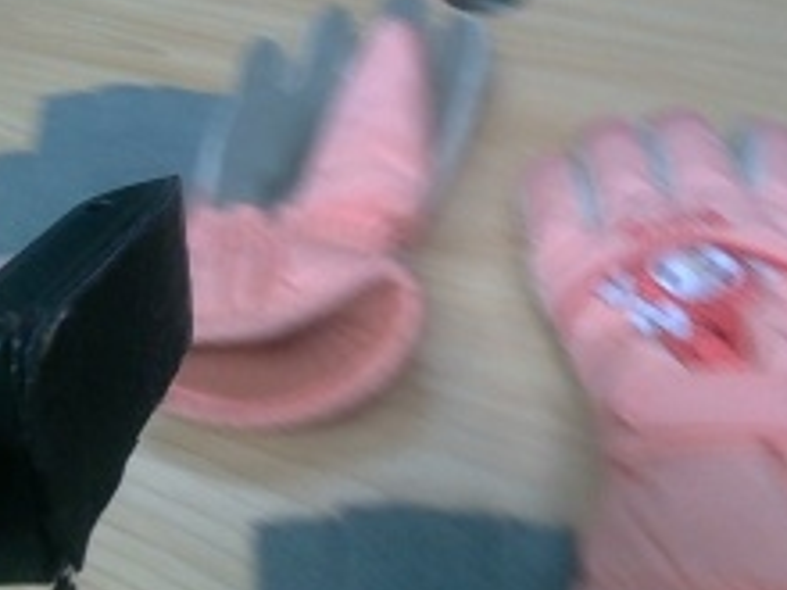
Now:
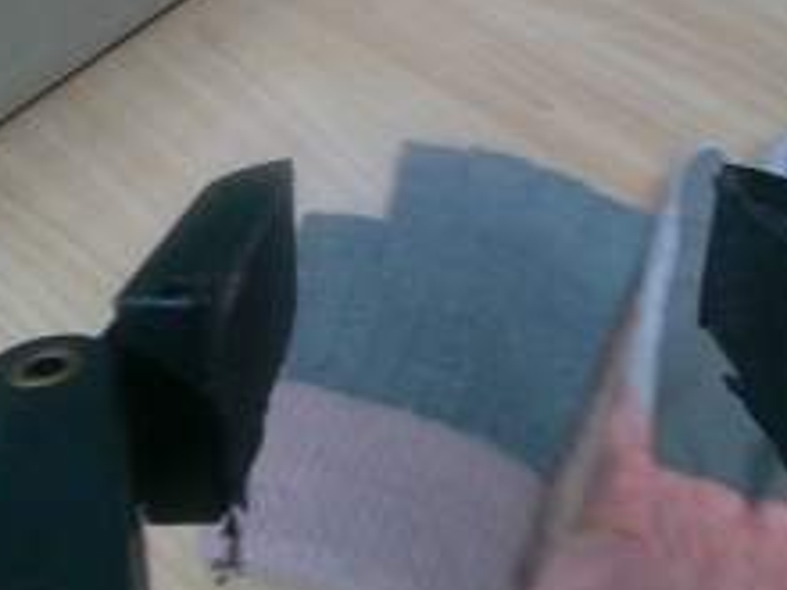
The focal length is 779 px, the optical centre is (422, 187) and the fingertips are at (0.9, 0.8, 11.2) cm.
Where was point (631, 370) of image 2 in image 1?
[203, 173]
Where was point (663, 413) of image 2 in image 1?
[216, 183]
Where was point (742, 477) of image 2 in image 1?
[256, 194]
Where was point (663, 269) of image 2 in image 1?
[231, 118]
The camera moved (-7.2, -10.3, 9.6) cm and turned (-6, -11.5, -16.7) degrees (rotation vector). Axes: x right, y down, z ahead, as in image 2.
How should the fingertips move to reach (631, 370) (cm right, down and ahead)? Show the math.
In image 1: (203, 173)
Lens distortion: small
Corrected for the turn = (203, 173) rotated by (6, 11.5, 16.7) degrees = (386, 55)
Shift in y = 55 - 370 = -315 px
Pixels from centre = 55 - 187 = -132 px
Depth = (focal length · move down - pixels from centre · move ahead) / shift = (779 · (-10.3) - (-132) · 9.6) / (-315) = (-8023.7 - (-1267.2)) / (-315) = -6756.5 / (-315) = 21.4 cm
Right of the camera = (x - centre x) · depth / focal length = (631 - 422) · 21.4 / 779 = 5.7 cm
Down from the camera = (y - centre y) · depth / focal length = (370 - 187) · 21.4 / 779 = 5.0 cm
From the fingertips = (right, down, depth) - fingertips = (5.7, 5.0, 21.4) - (0.9, 0.8, 11.2) = (4.8, 4.2, 10.2) cm
Between the fingers? no
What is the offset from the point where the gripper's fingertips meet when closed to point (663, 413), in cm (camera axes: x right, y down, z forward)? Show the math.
In image 1: (216, 183)
Lens distortion: small
Corrected for the turn = (216, 183) rotated by (6, 11.5, 16.7) degrees = (395, 68)
Shift in y = 68 - 413 = -345 px
Pixels from centre = 68 - 187 = -119 px
Depth = (focal length · move down - pixels from centre · move ahead) / shift = (779 · (-10.3) - (-119) · 9.6) / (-345) = (-8023.7 - (-1142.4)) / (-345) = -6881.3 / (-345) = 19.9 cm
Right of the camera = (x - centre x) · depth / focal length = (663 - 422) · 19.9 / 779 = 6.2 cm
Down from the camera = (y - centre y) · depth / focal length = (413 - 187) · 19.9 / 779 = 5.8 cm
From the fingertips = (right, down, depth) - fingertips = (6.2, 5.8, 19.9) - (0.9, 0.8, 11.2) = (5.3, 5.0, 8.7) cm
Between the fingers? no
